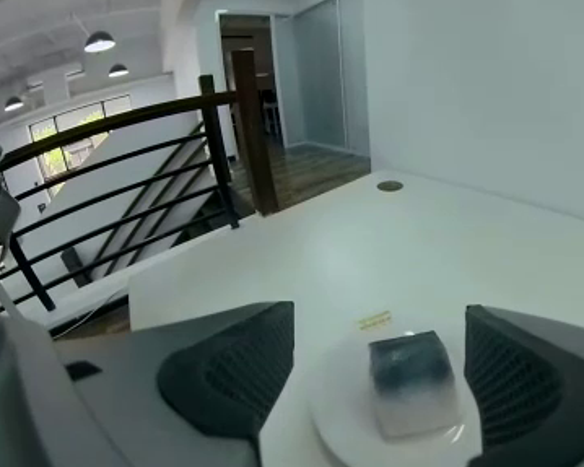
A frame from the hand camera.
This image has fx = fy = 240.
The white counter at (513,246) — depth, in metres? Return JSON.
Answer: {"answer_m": 0.257}
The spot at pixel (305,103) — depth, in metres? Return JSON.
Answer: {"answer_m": 4.355}
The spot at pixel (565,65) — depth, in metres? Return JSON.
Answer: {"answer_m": 0.159}
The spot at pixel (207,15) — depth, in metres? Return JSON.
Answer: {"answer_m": 3.019}
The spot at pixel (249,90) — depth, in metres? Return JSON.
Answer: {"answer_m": 1.518}
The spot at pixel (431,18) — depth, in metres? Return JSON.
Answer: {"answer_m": 0.317}
